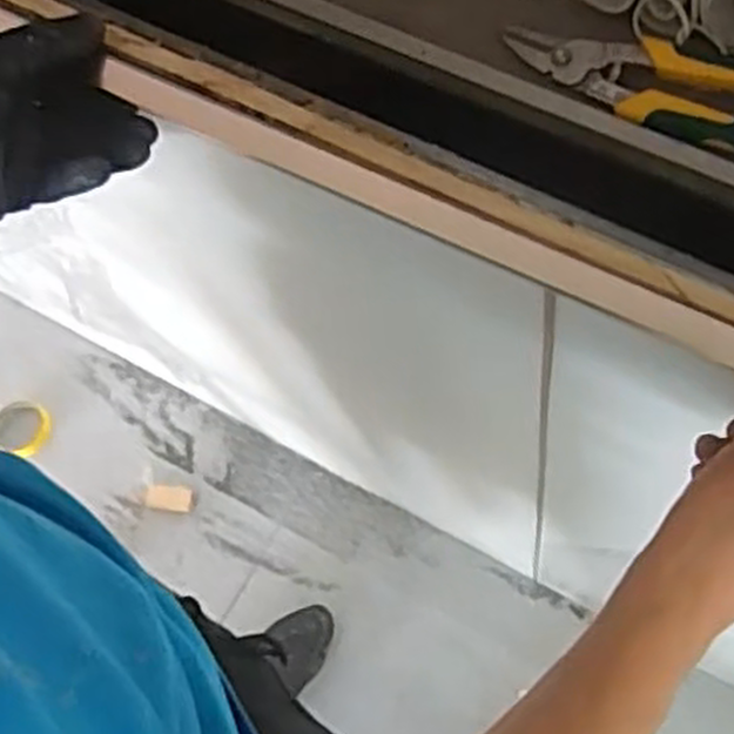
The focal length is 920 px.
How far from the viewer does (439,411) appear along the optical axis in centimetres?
81.0

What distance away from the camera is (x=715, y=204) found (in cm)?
52.7

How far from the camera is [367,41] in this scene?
1.970ft

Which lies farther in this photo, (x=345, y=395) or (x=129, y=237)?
(x=345, y=395)

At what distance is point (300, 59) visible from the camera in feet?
2.216

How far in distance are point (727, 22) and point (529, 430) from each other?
33.3cm

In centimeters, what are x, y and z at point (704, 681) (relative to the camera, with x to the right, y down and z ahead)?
(44.8, 41.7, 119.9)

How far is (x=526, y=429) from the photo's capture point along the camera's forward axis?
2.369 ft

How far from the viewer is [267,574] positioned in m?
1.410

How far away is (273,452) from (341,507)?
5.89 inches

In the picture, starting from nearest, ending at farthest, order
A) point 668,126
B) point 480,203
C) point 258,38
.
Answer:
1. point 480,203
2. point 668,126
3. point 258,38

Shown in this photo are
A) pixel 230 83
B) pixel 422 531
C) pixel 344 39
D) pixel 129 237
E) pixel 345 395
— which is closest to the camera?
pixel 230 83

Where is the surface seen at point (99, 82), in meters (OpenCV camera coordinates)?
(-0.140, -0.151, 0.503)

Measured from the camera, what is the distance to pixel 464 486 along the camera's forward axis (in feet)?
3.274

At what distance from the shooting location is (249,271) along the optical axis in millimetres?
726

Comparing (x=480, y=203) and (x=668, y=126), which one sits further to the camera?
(x=668, y=126)

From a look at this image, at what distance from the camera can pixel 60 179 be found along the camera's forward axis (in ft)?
1.652

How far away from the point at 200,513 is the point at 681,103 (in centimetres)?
108.8

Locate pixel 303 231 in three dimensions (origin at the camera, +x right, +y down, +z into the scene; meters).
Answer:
(-0.038, -0.085, 0.582)

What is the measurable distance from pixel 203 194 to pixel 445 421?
0.321 metres

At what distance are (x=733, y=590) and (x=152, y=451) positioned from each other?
125.9 cm

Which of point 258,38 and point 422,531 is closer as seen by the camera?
point 258,38
